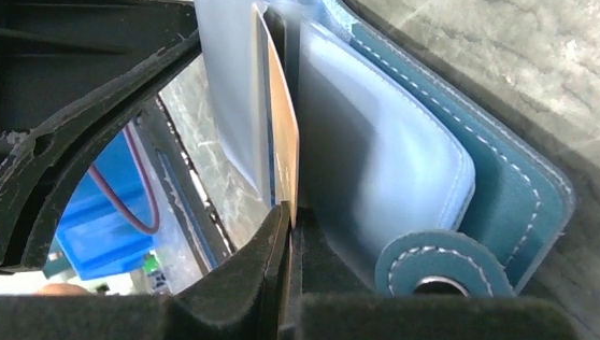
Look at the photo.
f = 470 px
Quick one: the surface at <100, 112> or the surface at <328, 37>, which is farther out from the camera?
the surface at <100, 112>
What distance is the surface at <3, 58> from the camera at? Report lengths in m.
0.17 metres
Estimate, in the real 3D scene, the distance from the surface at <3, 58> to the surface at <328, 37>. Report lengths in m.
0.13 metres
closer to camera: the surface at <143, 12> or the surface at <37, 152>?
the surface at <37, 152>
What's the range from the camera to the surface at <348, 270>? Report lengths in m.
0.09 metres
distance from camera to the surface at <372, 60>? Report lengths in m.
0.10 metres
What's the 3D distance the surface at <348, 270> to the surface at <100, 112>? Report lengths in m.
0.12 metres
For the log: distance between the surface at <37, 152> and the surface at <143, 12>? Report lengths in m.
0.07 metres
